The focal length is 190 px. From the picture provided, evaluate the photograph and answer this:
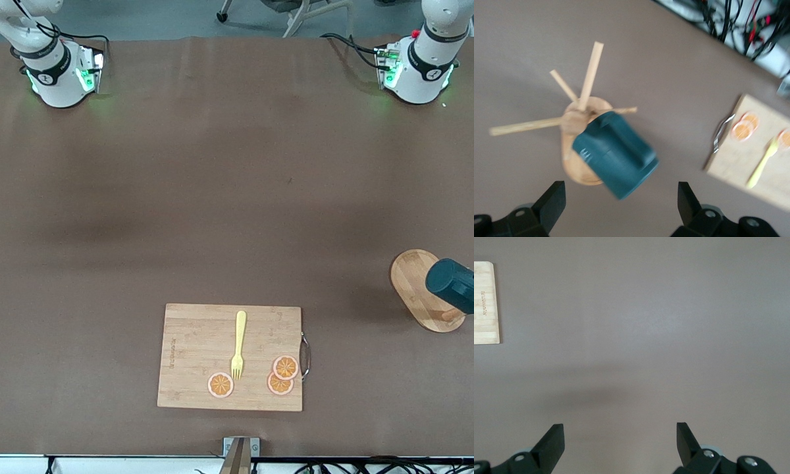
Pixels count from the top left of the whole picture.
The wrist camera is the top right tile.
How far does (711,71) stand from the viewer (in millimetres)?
513

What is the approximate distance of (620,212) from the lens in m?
0.509

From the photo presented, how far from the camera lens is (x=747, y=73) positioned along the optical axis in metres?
0.531

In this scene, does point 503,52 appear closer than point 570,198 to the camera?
Yes

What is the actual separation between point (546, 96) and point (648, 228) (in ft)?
1.448

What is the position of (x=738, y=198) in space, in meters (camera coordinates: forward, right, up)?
(0.569, 0.316, -0.233)

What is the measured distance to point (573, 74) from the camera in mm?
455

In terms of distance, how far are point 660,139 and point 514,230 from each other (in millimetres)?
437

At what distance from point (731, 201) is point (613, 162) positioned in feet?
1.636

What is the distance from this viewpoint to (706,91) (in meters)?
0.517

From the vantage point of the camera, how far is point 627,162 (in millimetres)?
232

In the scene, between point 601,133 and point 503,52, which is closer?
point 601,133

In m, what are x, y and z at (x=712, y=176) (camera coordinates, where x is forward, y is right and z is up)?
(0.545, 0.227, -0.159)

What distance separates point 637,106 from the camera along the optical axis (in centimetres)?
48.9

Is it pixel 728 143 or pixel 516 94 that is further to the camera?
pixel 728 143

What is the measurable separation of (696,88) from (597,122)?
353 millimetres

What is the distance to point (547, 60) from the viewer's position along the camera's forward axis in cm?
44.2

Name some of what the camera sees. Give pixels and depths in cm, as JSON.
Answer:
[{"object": "cup", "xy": [615, 154], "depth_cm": 23.1}]
